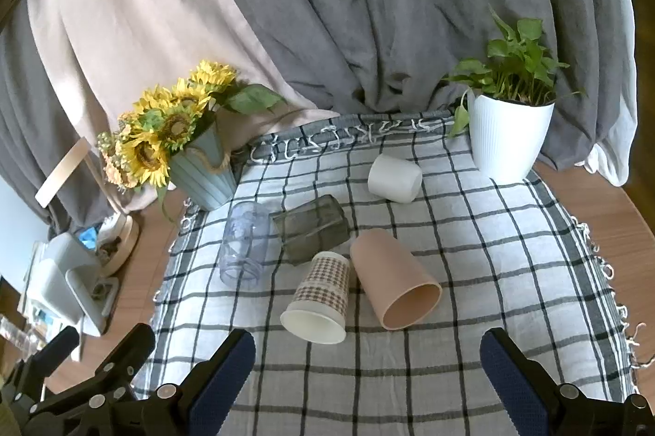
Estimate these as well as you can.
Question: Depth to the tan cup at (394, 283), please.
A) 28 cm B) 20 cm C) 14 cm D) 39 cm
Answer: A

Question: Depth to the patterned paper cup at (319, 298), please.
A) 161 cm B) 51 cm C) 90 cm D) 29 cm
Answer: D

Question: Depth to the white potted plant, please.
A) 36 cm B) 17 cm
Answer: A

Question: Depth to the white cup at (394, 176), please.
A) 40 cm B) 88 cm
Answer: A

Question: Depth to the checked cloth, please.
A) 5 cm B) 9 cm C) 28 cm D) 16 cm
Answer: C

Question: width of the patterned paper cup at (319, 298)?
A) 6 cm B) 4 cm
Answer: A

